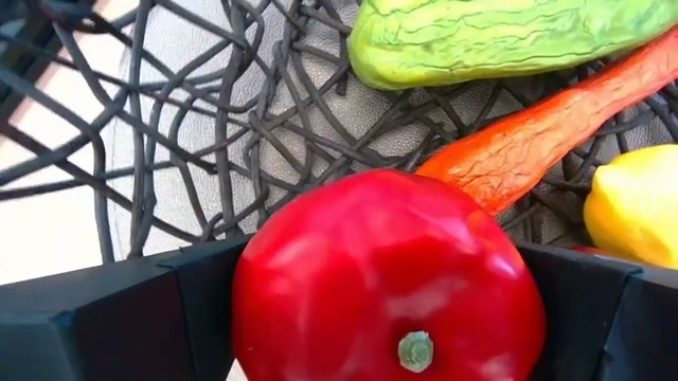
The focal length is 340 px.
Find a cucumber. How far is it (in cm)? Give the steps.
Location: (477, 37)
Opposite edges: (348, 45), (642, 45)
Apparent size = 642 - 348 = 294 px
Actual size ≈ 10.7 cm
Distance = focal length · actual size / apparent size = 340 · 10.7 / 294 = 12.4 cm
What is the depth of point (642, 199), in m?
0.123
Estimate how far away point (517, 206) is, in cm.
15.9
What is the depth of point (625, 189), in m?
0.124
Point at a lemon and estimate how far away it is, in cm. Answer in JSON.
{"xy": [636, 206], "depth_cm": 12.3}
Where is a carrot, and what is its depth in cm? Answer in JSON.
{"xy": [540, 131], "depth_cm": 12.4}
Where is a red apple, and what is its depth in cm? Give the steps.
Location: (387, 279)
Opposite edges: (235, 275), (531, 275)
Apparent size = 531 - 235 = 296 px
Actual size ≈ 6.5 cm
Distance = focal length · actual size / apparent size = 340 · 6.5 / 296 = 7.5 cm
